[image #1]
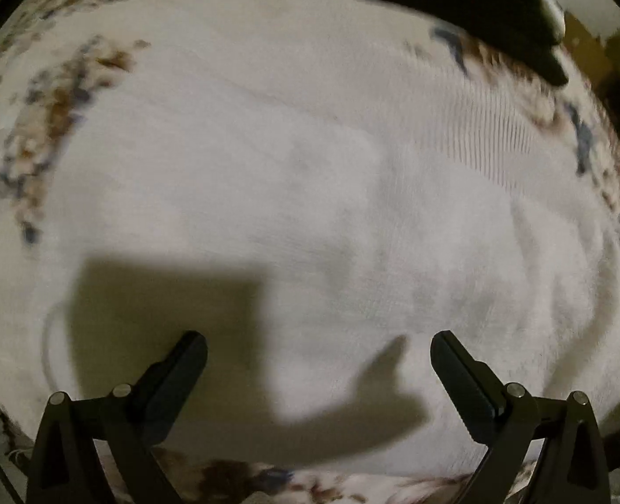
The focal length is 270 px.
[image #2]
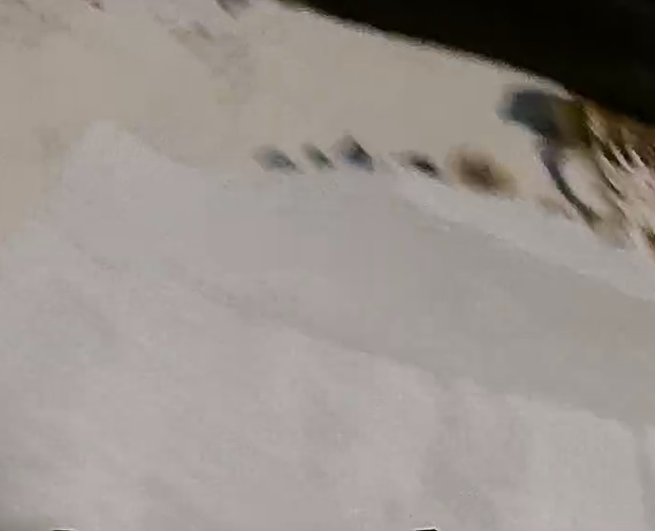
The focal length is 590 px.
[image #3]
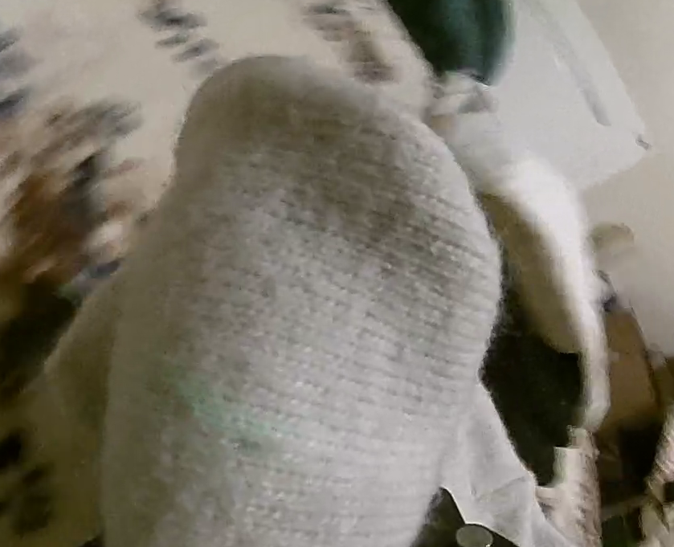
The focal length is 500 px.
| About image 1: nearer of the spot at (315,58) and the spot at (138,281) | The spot at (138,281) |
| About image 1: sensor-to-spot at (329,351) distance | 0.124 m |
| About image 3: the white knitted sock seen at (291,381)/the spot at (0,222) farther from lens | The spot at (0,222) |
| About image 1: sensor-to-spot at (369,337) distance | 0.126 m |
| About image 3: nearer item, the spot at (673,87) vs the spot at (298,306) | The spot at (298,306) |
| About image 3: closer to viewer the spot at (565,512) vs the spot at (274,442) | The spot at (274,442) |
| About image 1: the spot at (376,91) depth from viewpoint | 0.148 m |
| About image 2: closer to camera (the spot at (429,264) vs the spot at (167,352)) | The spot at (167,352) |
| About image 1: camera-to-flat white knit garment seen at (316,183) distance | 0.134 m |
